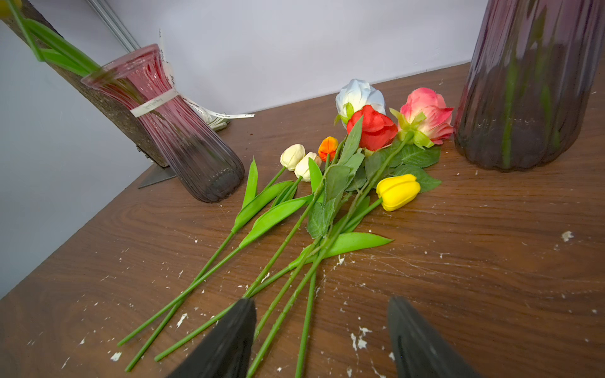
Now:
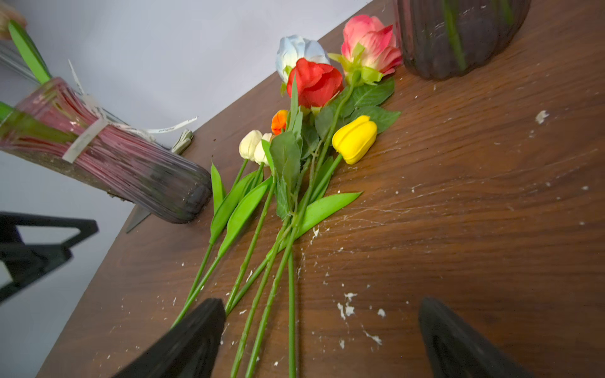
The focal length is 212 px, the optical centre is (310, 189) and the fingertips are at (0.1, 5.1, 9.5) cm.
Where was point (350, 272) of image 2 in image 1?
[369, 309]
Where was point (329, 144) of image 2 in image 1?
[372, 186]
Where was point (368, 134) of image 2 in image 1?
[411, 192]
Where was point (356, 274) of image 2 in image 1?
[374, 313]
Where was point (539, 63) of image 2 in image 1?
[572, 189]
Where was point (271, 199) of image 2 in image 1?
[306, 215]
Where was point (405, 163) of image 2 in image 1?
[438, 228]
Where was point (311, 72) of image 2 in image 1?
[372, 119]
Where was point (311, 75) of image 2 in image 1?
[371, 121]
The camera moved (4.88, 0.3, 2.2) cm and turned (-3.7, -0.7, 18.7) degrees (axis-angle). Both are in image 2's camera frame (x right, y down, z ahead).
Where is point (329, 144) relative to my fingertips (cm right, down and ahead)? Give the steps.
Same point in image 1: (372, 186)
Lens distortion: small
Without the rotation = (372, 186) rotated by (3.7, 0.7, -18.7) degrees = (369, 152)
Parallax in x = 369 - 329 = 40 px
Pixels from centre = 369 - 310 = 59 px
Depth = (focal length * move right - pixels from centre * move ahead) / parallax = (212 * 4.88 - 59 * 2.2) / 40 = (1034.56 - 129.8) / 40 = 904.76 / 40 = 22.6 cm
Right of the camera ≈ 1.9 cm
Down from the camera ≈ -4.5 cm
Offset = (right, down, depth) - fingertips = (1.9, -4.5, 22.6) - (0.1, 5.1, 9.5) = (1.8, -9.6, 13.1) cm
Is that point where the fingertips would close? no
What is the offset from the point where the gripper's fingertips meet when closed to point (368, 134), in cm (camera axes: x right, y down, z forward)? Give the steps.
Same point in image 1: (411, 192)
Lens distortion: small
Without the rotation = (411, 192) rotated by (3.7, 0.7, -18.7) degrees = (408, 145)
Parallax in x = 408 - 368 = 40 px
Pixels from centre = 408 - 310 = 98 px
Depth = (focal length * move right - pixels from centre * move ahead) / parallax = (212 * 4.88 - 98 * 2.2) / 40 = (1034.56 - 215.6) / 40 = 818.96 / 40 = 20.5 cm
Right of the camera ≈ 5.5 cm
Down from the camera ≈ -4.9 cm
Offset = (right, down, depth) - fingertips = (5.5, -4.9, 20.5) - (0.1, 5.1, 9.5) = (5.4, -10.0, 11.0) cm
Is that point where the fingertips would close? no
